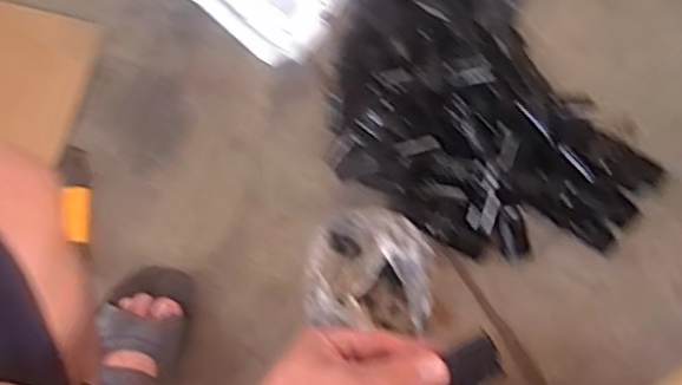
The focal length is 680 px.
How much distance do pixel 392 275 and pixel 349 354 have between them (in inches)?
15.25

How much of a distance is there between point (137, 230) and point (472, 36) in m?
0.482

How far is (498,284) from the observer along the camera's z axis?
84.2 cm

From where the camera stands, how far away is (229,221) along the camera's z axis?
847mm

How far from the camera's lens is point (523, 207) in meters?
0.850

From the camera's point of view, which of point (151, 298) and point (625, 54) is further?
point (625, 54)

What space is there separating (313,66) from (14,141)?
15.10 inches

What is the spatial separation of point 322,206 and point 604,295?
371 millimetres

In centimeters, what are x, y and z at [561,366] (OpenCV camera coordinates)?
(27.1, 21.4, 83.9)

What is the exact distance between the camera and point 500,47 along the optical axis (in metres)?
0.868

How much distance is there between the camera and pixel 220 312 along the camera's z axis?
823 mm

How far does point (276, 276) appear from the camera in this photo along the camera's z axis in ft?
2.752

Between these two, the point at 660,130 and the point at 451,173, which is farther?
the point at 660,130

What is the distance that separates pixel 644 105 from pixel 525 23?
0.631 feet

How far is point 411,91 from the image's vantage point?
31.85 inches

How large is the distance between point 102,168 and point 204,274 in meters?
0.182

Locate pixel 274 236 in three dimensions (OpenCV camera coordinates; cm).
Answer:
(-8.3, 5.5, 84.7)

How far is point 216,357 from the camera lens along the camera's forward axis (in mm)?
812

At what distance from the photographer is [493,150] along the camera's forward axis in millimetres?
836

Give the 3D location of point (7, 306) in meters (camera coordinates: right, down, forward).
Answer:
(-0.210, 0.072, 0.430)
